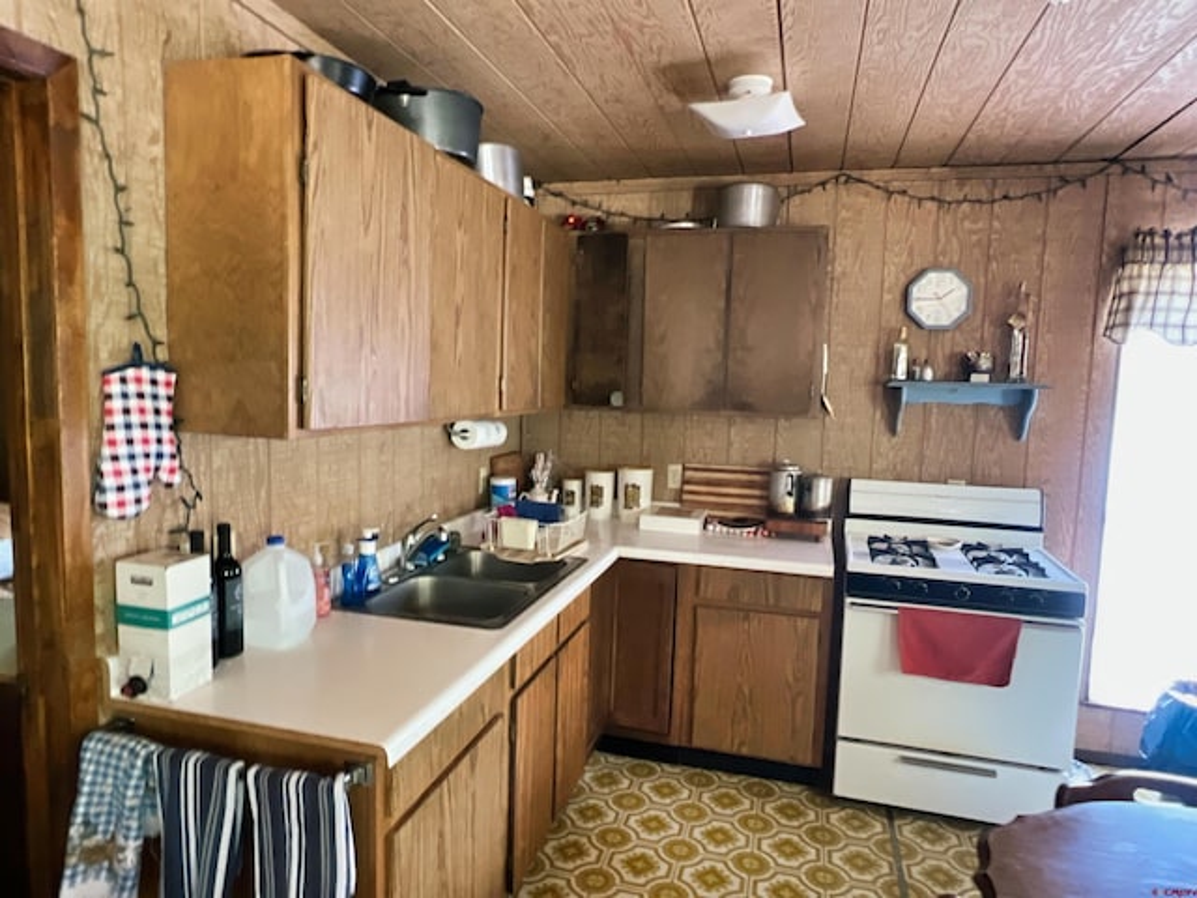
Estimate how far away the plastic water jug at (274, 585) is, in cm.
168.7
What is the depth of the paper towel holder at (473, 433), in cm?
275.6
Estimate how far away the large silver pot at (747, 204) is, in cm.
296.5
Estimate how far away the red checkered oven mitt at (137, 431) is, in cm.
143.0
